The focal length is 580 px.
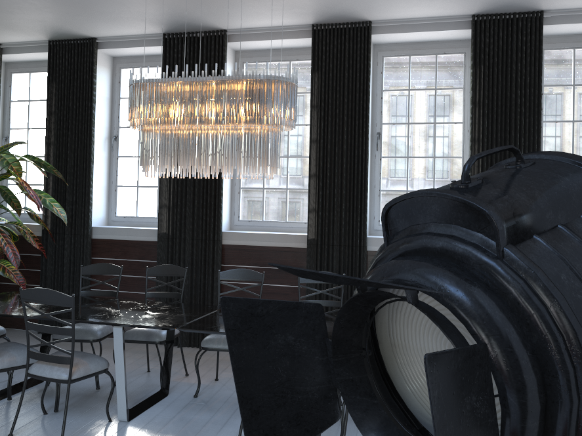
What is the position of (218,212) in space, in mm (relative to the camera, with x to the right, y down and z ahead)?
(-744, -63, 6016)

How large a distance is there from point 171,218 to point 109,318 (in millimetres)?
2217

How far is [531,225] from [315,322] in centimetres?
25

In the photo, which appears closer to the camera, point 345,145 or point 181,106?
point 181,106

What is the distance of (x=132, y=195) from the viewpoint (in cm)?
678

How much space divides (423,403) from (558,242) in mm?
253

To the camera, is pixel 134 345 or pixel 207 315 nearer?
pixel 207 315

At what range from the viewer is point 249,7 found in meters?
5.26

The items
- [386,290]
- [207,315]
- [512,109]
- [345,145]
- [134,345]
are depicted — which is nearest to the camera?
[386,290]

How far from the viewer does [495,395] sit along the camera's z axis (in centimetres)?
54

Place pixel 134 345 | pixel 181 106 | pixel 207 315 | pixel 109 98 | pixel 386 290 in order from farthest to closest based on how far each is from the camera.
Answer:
1. pixel 109 98
2. pixel 134 345
3. pixel 207 315
4. pixel 181 106
5. pixel 386 290

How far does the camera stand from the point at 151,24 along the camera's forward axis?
5857mm

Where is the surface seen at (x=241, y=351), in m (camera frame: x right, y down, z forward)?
(-0.05, 0.14, 0.64)

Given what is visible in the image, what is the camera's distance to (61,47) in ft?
21.3

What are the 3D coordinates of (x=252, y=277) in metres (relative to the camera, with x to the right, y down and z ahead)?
(-0.33, 0.50, 4.96)

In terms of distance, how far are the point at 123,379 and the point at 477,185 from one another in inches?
148

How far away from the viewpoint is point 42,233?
6600mm

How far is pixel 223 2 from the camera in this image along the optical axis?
5138 millimetres

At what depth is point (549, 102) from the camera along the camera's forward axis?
18.1ft

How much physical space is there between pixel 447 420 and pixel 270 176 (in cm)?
363

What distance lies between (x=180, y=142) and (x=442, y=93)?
117 inches

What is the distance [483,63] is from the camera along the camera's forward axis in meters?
5.29

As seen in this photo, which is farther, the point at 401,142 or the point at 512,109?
the point at 401,142
